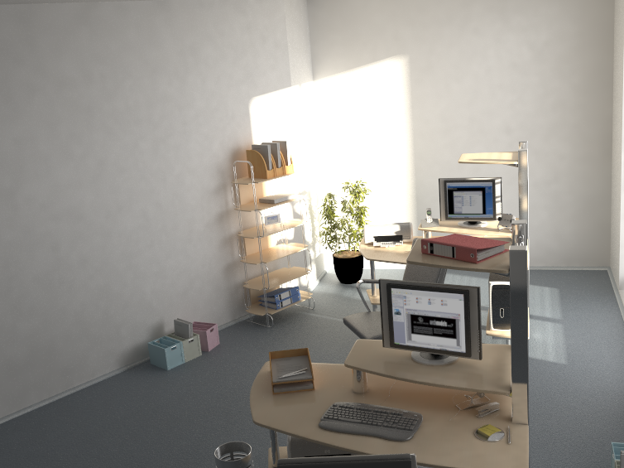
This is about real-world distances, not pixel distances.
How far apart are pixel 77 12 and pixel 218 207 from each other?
6.93 ft

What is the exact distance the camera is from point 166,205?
6320mm

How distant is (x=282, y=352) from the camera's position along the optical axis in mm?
4170

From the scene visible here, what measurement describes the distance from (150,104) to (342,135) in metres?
2.63

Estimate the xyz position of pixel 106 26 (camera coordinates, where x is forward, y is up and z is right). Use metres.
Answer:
(5.71, 1.63, -1.62)

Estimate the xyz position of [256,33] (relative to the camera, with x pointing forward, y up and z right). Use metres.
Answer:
(6.87, 1.88, -0.52)

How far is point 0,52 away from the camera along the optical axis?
16.8ft

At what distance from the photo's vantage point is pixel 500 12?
7.35m

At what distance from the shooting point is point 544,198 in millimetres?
7698

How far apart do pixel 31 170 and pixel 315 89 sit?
3.59 meters

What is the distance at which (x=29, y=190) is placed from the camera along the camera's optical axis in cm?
538

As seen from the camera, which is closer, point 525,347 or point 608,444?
point 525,347

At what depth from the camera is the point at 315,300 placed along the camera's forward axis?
7500mm

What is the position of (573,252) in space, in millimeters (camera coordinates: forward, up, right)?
(7762, -190, 2719)

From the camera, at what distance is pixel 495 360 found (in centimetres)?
373

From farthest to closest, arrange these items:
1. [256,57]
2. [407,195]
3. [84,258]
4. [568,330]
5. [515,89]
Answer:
[407,195] > [515,89] > [256,57] > [568,330] > [84,258]

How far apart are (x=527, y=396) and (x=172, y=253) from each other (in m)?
3.80

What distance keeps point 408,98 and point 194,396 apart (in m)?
3.97

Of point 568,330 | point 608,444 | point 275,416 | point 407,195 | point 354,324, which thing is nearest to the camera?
point 275,416

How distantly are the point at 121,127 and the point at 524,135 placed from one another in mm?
4076

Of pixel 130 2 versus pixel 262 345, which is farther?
pixel 262 345

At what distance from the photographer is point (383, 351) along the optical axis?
12.9 ft

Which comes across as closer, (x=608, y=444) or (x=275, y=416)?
(x=275, y=416)
